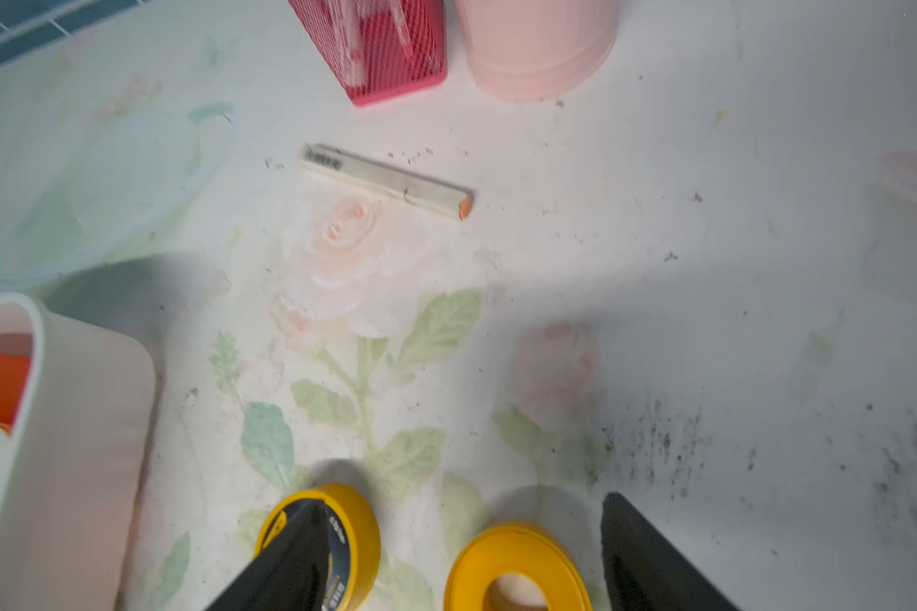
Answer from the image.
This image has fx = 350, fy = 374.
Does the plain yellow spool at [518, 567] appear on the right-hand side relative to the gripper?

yes

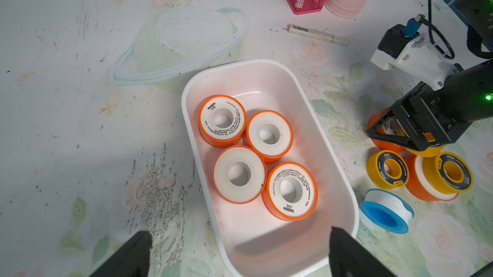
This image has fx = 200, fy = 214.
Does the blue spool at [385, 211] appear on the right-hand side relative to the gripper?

yes

